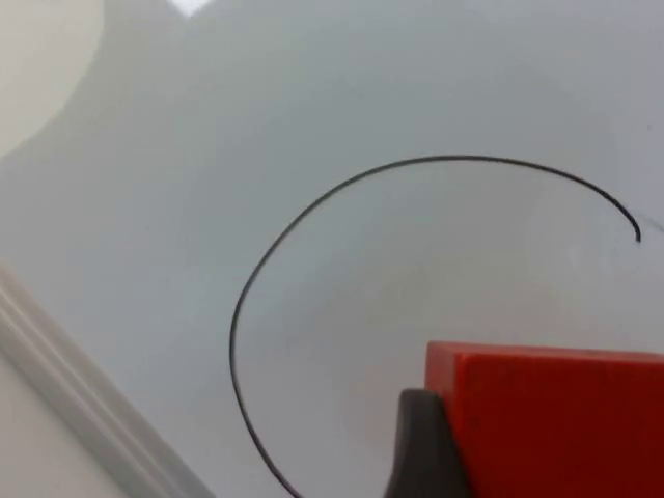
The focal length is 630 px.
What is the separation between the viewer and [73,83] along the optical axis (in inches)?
8.24

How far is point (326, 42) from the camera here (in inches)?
8.00

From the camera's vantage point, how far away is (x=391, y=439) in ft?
0.59

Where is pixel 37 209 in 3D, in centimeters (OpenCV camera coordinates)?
(-9.3, -1.9, 20.2)

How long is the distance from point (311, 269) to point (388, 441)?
0.179 ft

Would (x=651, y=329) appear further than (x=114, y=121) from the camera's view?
No

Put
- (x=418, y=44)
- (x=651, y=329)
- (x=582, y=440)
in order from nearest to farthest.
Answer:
(x=582, y=440)
(x=651, y=329)
(x=418, y=44)

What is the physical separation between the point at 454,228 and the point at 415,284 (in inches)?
0.81

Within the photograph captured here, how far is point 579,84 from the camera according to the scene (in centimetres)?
19.2

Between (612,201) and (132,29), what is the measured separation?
0.528ft

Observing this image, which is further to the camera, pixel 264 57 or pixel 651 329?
pixel 264 57

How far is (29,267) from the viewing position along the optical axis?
0.20 metres

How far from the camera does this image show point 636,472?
106mm

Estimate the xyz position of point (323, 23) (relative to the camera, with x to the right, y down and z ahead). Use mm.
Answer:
(-3, -79, 205)

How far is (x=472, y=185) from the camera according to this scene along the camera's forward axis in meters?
0.19

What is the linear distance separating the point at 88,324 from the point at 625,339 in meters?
0.16

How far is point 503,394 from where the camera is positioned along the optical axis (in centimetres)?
10.8

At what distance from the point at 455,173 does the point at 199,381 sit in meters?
0.10

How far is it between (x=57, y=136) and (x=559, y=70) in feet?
0.52

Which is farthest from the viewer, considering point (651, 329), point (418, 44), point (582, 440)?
point (418, 44)

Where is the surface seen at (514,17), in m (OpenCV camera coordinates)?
(0.057, -0.078, 0.199)

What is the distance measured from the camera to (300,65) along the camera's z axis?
0.20 metres

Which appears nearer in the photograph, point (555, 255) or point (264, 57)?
point (555, 255)
